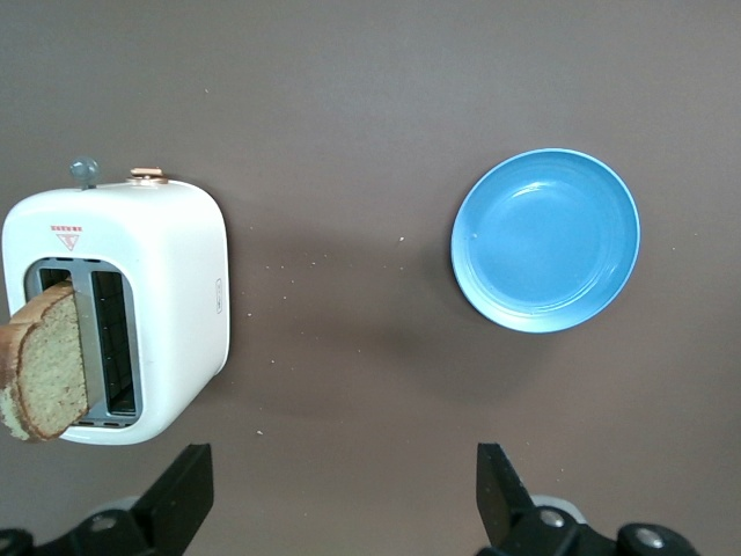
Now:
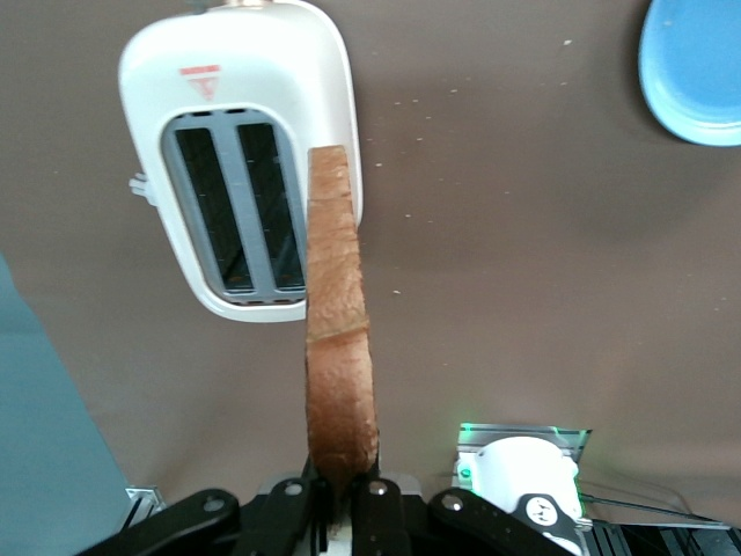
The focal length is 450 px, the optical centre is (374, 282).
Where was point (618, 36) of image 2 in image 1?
[440, 239]
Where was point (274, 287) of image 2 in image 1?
[107, 411]
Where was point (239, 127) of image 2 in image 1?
[93, 273]
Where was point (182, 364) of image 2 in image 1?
[34, 490]
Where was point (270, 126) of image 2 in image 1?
[120, 275]
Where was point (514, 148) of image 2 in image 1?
[364, 314]
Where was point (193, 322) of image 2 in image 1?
[58, 444]
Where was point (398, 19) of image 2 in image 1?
[271, 206]
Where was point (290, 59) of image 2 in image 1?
[139, 230]
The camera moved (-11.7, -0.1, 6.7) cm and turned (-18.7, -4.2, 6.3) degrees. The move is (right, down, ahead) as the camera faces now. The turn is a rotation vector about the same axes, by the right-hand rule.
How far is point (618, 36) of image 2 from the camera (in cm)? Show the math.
Same point in image 1: (440, 239)
Lens distortion: small
With the camera's turn undone = (440, 239) rotated by (18.7, 4.2, -6.3) degrees = (468, 68)
Parallax in x = 468 - 618 = -150 px
Pixels from centre = 468 - 374 = 94 px
Depth = (focal length * move right - pixels from centre * move ahead) / parallax = (450 * (-11.7) - 94 * 6.7) / (-150) = (-5265 - 629.8) / (-150) = -5894.8 / (-150) = 39.3 cm
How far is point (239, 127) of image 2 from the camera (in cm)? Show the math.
Same point in image 1: (93, 273)
Lens distortion: small
With the camera's turn undone = (93, 273) rotated by (18.7, 4.2, -6.3) degrees = (117, 154)
Parallax in x = 117 - 239 = -122 px
Pixels from centre = 117 - 374 = -257 px
Depth = (focal length * move right - pixels from centre * move ahead) / parallax = (450 * (-11.7) - (-257) * 6.7) / (-122) = (-5265 - (-1721.9)) / (-122) = -3543.1 / (-122) = 29.0 cm
